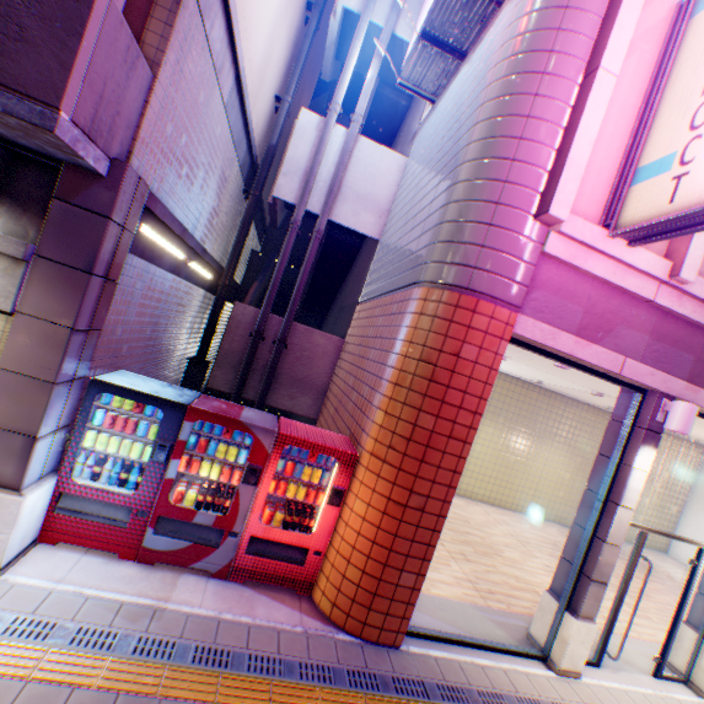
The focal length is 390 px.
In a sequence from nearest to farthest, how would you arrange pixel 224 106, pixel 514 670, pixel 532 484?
pixel 514 670, pixel 224 106, pixel 532 484

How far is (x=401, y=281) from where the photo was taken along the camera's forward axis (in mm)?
6245

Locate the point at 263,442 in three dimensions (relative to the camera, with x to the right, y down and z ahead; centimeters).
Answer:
(-113, 117, 503)

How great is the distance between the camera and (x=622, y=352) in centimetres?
522

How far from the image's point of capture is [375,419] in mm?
5254

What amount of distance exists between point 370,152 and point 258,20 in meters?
3.33

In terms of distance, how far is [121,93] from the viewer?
12.6ft

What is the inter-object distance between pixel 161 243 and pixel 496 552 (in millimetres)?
9468

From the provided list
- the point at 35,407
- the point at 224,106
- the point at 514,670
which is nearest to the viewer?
the point at 35,407

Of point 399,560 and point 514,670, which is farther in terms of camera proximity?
point 514,670

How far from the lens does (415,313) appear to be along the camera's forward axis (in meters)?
5.19

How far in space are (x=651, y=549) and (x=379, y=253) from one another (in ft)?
51.4

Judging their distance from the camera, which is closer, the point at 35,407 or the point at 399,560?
the point at 35,407

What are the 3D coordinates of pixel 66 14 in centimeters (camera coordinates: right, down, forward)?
(-215, -255, 313)

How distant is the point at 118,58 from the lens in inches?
143

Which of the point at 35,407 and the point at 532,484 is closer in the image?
the point at 35,407

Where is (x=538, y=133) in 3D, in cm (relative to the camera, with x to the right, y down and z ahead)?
(228, -265, 481)

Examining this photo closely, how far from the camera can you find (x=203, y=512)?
4944 mm

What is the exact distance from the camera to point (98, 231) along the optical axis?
4.08 metres

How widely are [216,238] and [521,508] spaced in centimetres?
1290

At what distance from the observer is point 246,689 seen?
3.63 metres

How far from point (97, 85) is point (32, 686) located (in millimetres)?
4940

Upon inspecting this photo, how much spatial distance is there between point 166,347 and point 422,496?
6.01m
